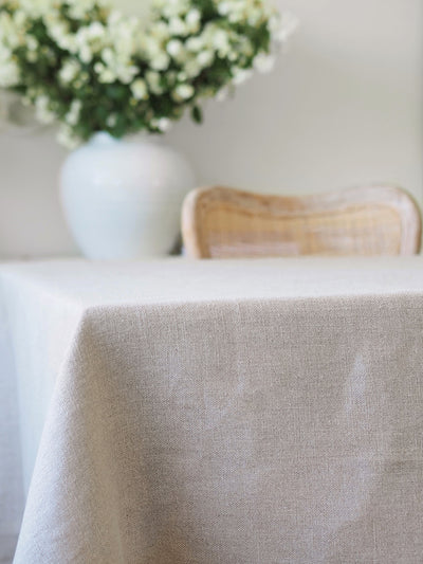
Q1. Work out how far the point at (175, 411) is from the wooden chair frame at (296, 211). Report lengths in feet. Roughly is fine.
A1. 4 feet

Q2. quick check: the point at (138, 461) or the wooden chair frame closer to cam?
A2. the point at (138, 461)

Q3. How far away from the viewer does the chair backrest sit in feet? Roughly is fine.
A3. 7 feet

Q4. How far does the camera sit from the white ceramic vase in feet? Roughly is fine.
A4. 7 feet

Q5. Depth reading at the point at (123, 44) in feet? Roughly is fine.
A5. 7 feet

